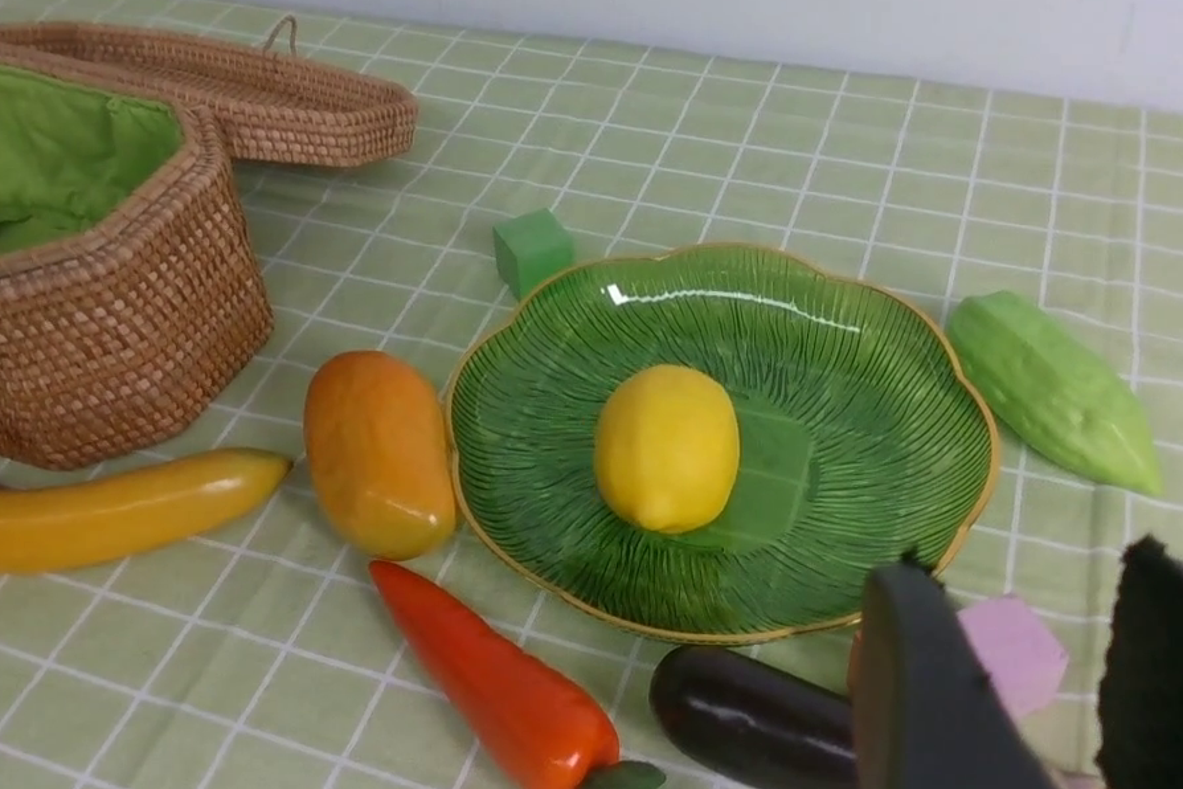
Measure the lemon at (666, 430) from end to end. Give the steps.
Physical size: about 7.7 cm
Edges: (666, 364), (666, 532)
Size in the image = 532 - 364 = 168 px
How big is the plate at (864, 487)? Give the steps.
Physical size: about 24.9 cm
Edges: (456, 483), (985, 405)
Size in the image = sqrt((985 - 456)^2 + (483 - 405)^2) = 535 px
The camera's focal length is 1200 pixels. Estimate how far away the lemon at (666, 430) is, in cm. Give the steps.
Depth = focal length * physical size / size in the image = 1200 * 7.7 / 168 = 55.0 cm
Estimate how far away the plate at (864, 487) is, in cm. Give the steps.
Depth = focal length * physical size / size in the image = 1200 * 24.9 / 535 = 55.9 cm
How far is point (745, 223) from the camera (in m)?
0.730
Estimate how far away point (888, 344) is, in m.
0.606
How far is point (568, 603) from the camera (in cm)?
49.1
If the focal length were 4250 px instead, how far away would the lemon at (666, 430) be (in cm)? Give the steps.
Depth = focal length * physical size / size in the image = 4250 * 7.7 / 168 = 194.8 cm
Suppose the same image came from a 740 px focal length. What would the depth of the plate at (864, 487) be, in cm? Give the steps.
Depth = focal length * physical size / size in the image = 740 * 24.9 / 535 = 34.4 cm
